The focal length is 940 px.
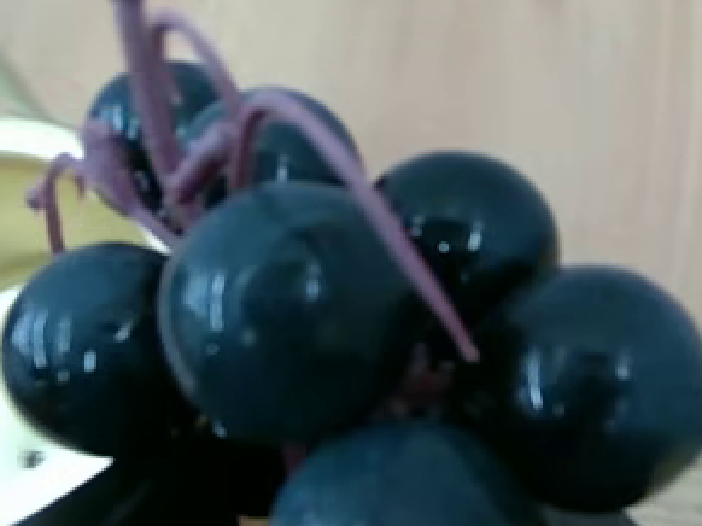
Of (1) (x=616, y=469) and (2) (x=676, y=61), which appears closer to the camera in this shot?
(1) (x=616, y=469)

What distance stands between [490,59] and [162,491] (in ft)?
0.797

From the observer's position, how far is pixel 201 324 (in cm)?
8.3

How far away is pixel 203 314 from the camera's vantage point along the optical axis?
83mm

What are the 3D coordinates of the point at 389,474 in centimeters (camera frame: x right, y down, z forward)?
(0.3, 1.8, 8.0)

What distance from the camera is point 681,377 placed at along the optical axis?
80 mm

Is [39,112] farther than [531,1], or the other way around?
[39,112]

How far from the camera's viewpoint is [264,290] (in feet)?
0.266

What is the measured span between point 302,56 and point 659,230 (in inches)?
5.50

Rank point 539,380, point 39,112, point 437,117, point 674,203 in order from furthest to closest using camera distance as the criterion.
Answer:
point 39,112 > point 437,117 > point 674,203 > point 539,380

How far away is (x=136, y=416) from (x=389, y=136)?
0.738 feet

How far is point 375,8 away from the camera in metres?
0.332

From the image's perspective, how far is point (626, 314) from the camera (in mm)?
81

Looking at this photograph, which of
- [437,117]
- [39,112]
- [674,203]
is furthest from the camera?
[39,112]

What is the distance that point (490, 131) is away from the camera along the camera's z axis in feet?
0.989

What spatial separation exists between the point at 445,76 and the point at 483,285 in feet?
0.768

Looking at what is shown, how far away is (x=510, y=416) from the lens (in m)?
0.082

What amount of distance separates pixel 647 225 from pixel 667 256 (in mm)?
12

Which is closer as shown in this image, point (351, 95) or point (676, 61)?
point (676, 61)

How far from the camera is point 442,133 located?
0.306 meters

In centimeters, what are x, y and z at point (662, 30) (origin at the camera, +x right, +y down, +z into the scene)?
(10.4, -7.8, 29.8)

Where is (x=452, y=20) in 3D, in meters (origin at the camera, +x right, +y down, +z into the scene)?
(0.036, -0.085, 0.322)
